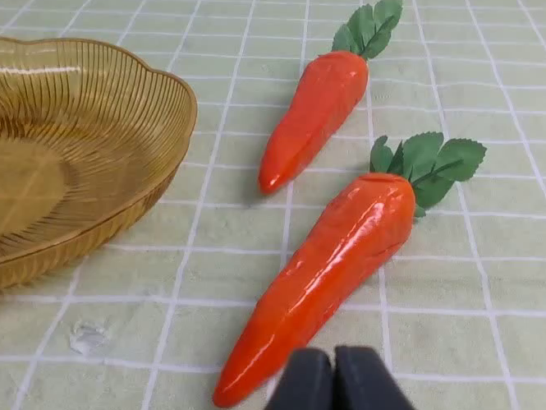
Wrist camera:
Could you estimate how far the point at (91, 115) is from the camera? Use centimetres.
46.8
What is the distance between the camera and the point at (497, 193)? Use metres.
0.406
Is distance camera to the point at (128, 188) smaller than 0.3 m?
no
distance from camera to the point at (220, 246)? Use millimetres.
371
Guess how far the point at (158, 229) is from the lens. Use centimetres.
38.4
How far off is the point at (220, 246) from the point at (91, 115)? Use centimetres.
15.0
